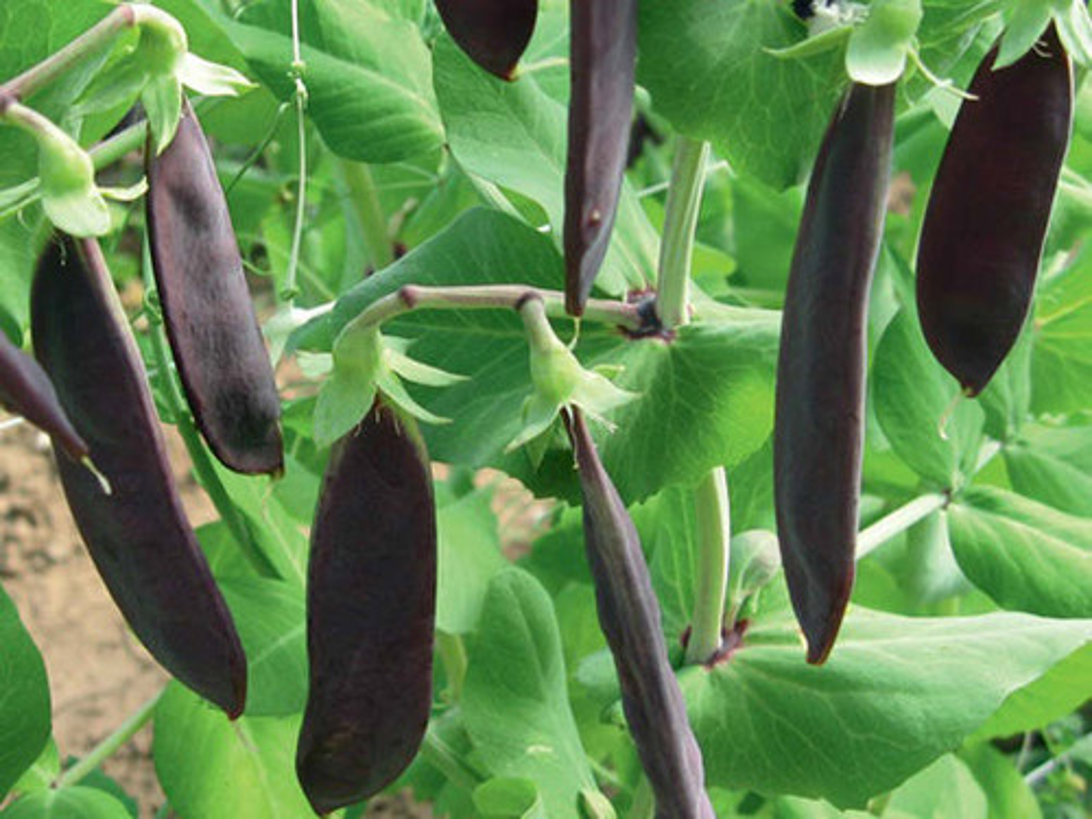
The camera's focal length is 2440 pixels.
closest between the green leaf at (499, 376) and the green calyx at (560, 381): green calyx
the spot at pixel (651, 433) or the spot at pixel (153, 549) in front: spot at pixel (153, 549)
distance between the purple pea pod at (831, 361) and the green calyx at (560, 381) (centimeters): 4
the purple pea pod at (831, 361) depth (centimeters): 31
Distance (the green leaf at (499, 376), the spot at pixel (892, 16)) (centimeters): 11
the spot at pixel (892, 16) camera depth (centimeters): 30
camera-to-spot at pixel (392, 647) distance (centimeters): 33
